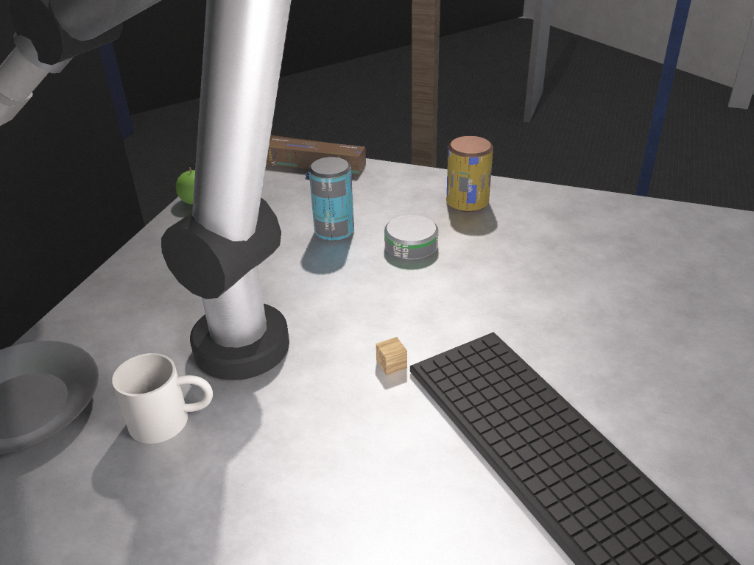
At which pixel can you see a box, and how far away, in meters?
[312,152], 1.350 meters

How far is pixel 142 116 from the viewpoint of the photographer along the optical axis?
3.945 m

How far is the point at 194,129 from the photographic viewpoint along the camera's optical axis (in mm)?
3790

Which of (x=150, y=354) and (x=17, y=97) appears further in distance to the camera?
(x=17, y=97)

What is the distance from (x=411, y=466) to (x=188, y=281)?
33.7 cm

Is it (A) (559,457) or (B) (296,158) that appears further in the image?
(B) (296,158)

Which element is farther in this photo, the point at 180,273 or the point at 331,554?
the point at 180,273

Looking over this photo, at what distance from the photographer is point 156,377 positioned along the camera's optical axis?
0.868 metres

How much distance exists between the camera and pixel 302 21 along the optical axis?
426.6 cm

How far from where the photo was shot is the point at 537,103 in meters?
3.909

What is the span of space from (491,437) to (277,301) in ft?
1.283

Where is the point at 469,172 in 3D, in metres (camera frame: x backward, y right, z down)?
(-1.186, 0.152, -0.181)

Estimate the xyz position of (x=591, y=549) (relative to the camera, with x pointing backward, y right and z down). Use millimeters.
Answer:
(-699, 208, 258)

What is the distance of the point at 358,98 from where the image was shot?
4.065m

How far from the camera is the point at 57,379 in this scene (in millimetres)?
923

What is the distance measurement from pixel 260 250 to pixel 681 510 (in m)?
0.535

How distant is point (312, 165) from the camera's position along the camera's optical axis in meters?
1.126
